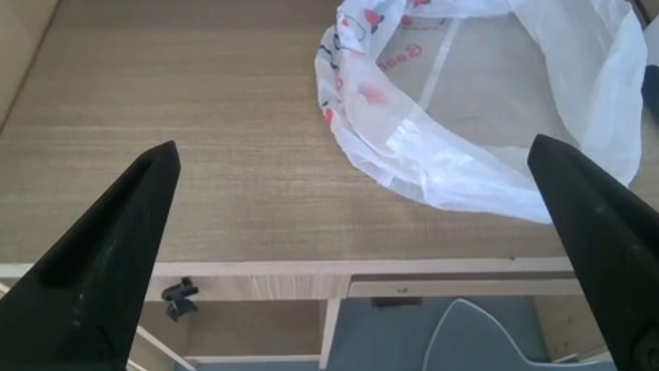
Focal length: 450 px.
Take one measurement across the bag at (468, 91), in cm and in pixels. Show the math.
Actual size ≈ 25.6 cm
Endpoints: (345, 154), (633, 9)
Size in the image = sqrt((633 - 345)^2 + (154 - 9)^2) = 322 px
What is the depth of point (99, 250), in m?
0.088
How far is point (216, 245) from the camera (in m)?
0.344
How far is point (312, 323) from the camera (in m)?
0.858
